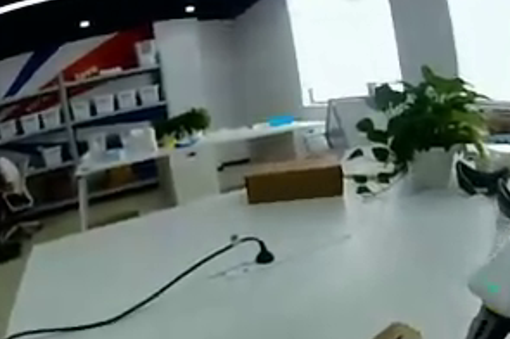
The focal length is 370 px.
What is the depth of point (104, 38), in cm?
546.7
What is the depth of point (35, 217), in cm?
508.0
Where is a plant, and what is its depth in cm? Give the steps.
Pixel: (192, 121)
Endpoints: (156, 133), (208, 116)
Span in the image = √((208 − 156)² + (133 − 116)²) = 55 px
Physical span ≈ 56.6 cm
Distance = focal length × physical span ÷ span in the image = 370 × 56.6 ÷ 55 = 380.8 cm
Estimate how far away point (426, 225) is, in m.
0.78
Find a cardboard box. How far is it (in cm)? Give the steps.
Pixel: (312, 177)
Endpoints: (245, 185), (342, 175)
Span in the image = √((342 − 245)² + (185 − 175)²) = 98 px
Physical span ≈ 30.0 cm
Distance = focal length × physical span ÷ span in the image = 370 × 30.0 ÷ 98 = 113.3 cm
